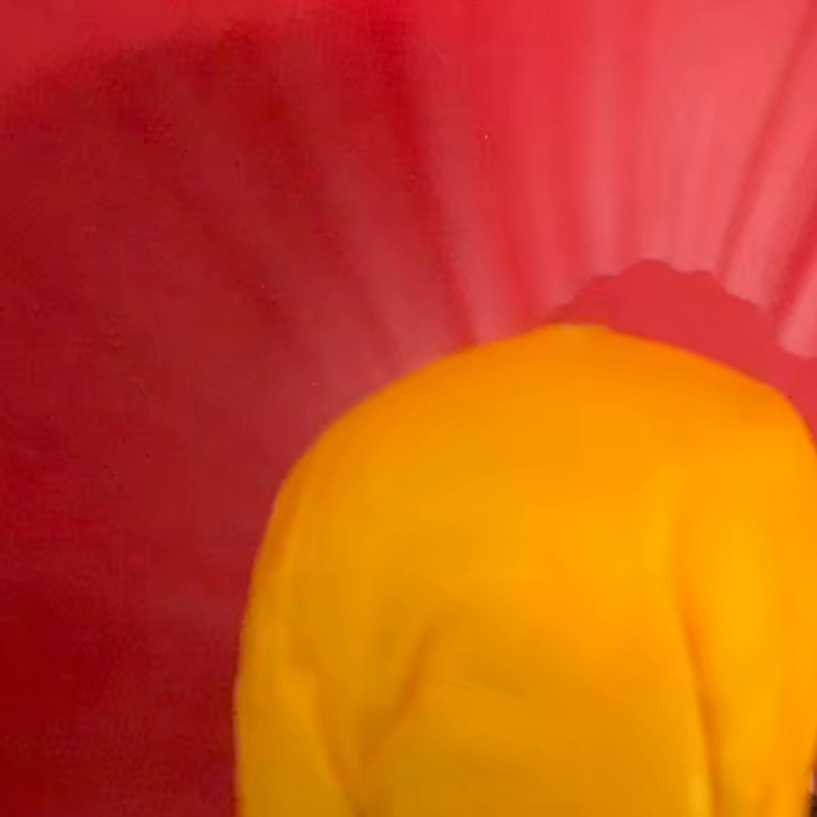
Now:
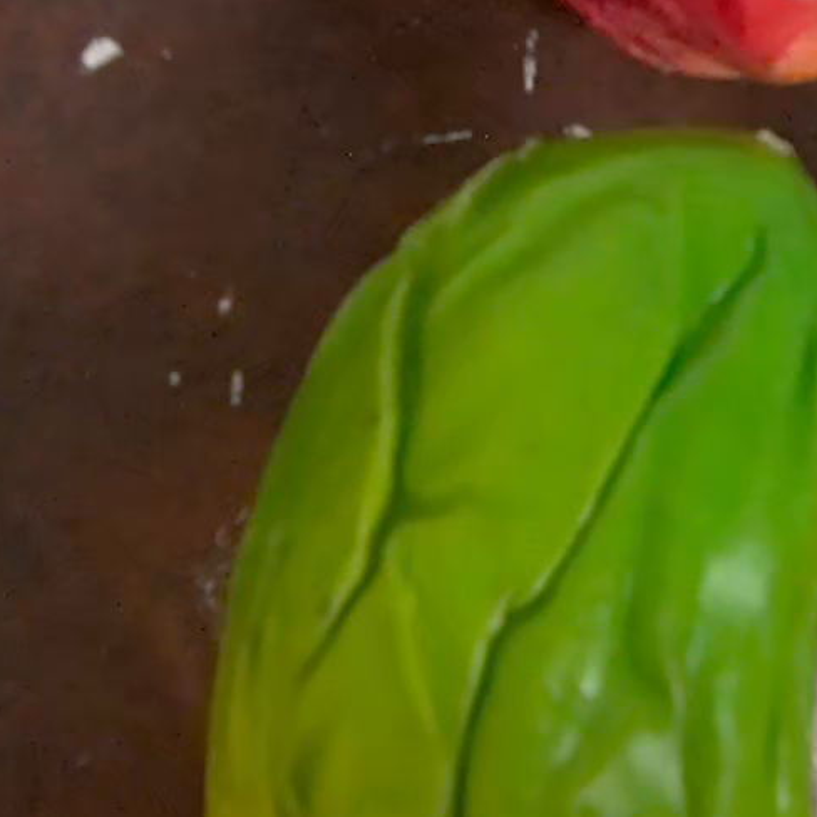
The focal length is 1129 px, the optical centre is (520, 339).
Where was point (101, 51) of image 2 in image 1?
out of view
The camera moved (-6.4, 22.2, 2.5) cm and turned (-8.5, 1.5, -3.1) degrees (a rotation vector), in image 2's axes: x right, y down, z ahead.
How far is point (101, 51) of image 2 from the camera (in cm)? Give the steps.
Match in image 1: out of view, so can't triangulate
Depth by eye ≈ 10.5 cm
